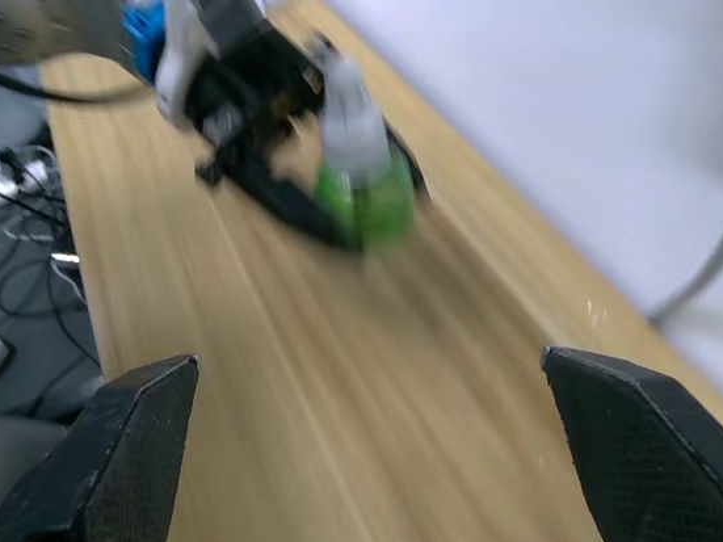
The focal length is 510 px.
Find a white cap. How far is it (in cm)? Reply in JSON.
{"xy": [353, 134], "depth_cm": 21.1}
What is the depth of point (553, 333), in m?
0.289
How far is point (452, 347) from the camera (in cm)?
28.9
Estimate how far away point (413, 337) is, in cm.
29.5
